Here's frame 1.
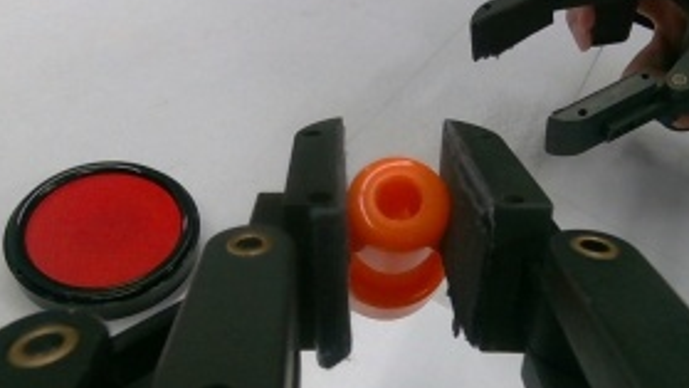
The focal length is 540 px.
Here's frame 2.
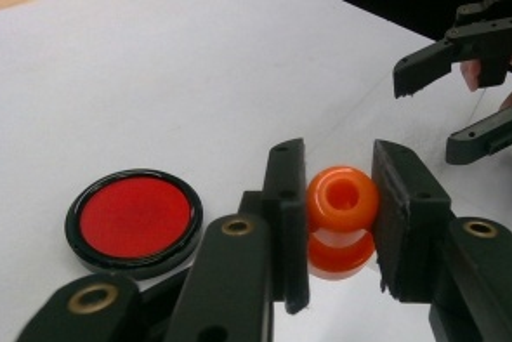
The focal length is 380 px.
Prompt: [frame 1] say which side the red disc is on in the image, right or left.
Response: left

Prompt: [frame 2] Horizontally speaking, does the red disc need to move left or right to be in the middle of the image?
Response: right

